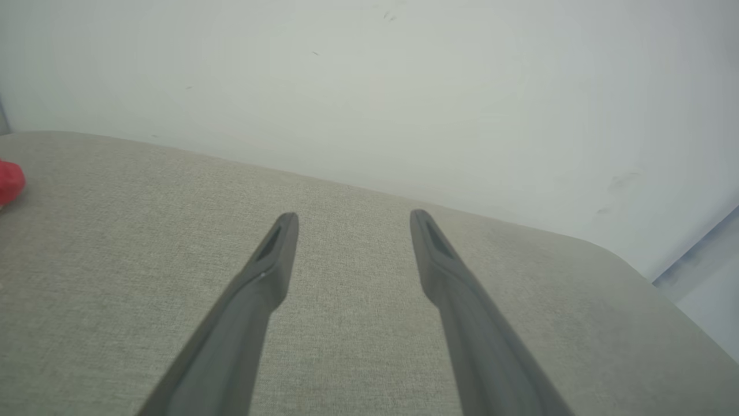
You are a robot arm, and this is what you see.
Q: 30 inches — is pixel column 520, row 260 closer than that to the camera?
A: yes
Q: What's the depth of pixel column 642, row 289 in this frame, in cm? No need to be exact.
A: Its depth is about 48 centimeters.
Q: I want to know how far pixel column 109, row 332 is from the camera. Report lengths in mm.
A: About 178 millimeters from the camera.
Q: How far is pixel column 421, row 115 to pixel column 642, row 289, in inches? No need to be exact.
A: Roughly 20 inches in a straight line.
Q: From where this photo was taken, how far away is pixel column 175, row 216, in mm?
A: Close to 278 millimeters.
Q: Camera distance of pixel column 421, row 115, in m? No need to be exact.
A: Maybe 0.57 meters.
